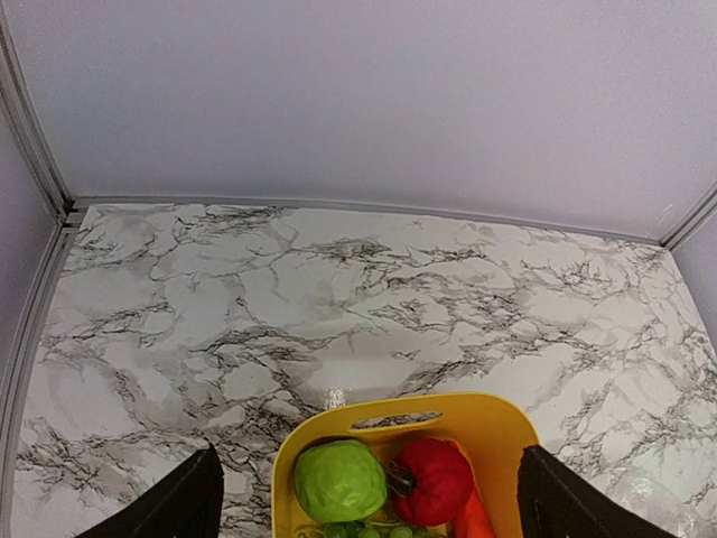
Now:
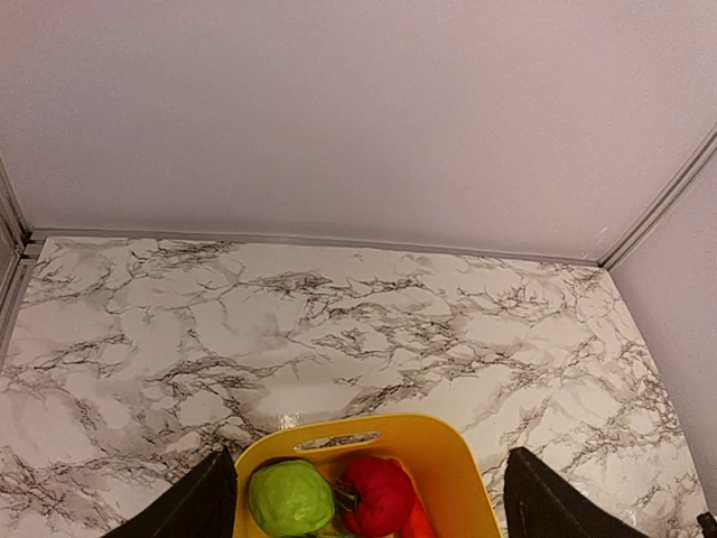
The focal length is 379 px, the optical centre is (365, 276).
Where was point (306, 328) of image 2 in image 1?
[362, 298]
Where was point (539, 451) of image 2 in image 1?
[599, 438]
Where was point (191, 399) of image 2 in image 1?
[237, 371]
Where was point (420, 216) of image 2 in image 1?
[483, 184]
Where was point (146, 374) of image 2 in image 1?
[190, 344]
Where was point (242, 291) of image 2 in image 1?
[295, 258]
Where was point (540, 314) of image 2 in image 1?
[604, 292]
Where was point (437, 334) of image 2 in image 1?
[500, 308]
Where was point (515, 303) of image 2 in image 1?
[579, 279]
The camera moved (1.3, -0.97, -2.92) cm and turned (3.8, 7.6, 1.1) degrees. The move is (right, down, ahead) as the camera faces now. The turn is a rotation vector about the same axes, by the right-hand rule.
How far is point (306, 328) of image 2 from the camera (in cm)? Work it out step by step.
Same point in image 1: (362, 298)
Lens distortion: small
Without the rotation = (362, 298) rotated by (-3.8, -7.6, -1.1) degrees = (312, 324)
Disparity in x = 312 - 306 = 6 px, too small to triangulate
Depth by eye ~ 46.7 cm
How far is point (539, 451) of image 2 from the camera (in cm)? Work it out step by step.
Same point in image 1: (599, 438)
Lens distortion: too large to triangulate
Depth by eye ~ 44.4 cm
